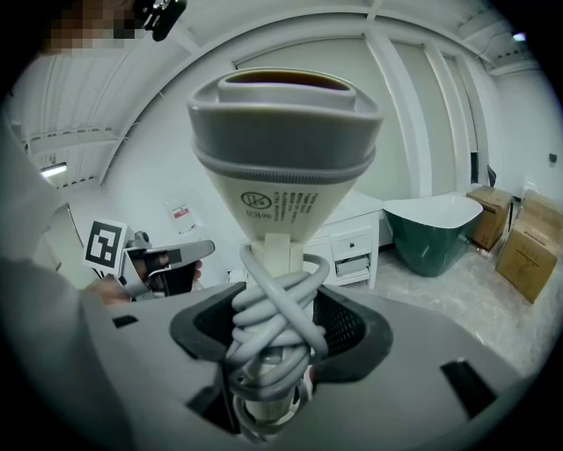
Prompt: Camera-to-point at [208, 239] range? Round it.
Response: About 1.5 metres

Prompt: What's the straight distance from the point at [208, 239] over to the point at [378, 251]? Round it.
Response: About 2.1 metres

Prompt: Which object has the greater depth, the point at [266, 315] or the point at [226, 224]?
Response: The point at [226, 224]

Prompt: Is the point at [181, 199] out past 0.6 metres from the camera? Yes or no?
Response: Yes

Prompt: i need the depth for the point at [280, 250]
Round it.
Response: About 0.1 metres

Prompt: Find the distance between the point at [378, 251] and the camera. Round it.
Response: About 1.3 metres

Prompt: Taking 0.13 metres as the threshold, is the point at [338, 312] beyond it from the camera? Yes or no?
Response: No

